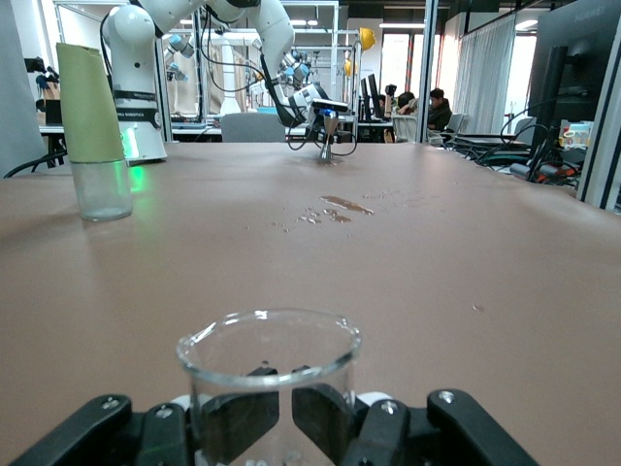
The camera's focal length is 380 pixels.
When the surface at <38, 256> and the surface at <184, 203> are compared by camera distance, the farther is the surface at <184, 203>.
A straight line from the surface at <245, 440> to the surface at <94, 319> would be 25.0 centimeters long.
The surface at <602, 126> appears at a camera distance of 56.4 centimeters.
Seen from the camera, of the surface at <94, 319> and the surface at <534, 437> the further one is the surface at <94, 319>.
